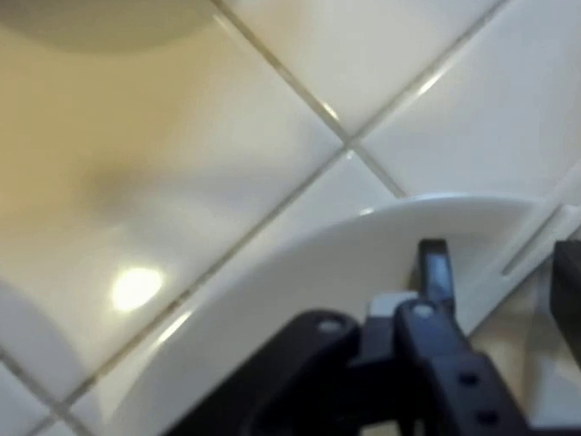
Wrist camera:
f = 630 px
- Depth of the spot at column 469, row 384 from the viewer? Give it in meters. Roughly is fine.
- I'd estimate 0.09 meters.
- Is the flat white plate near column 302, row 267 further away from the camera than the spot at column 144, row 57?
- No.
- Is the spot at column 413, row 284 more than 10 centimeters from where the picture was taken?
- Yes.
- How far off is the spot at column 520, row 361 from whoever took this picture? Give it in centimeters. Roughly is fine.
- It's about 18 centimeters away.
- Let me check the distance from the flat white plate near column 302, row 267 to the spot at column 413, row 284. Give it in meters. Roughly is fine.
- Looks like 0.03 meters.
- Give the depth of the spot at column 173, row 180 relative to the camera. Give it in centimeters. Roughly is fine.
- Somewhere near 19 centimeters.
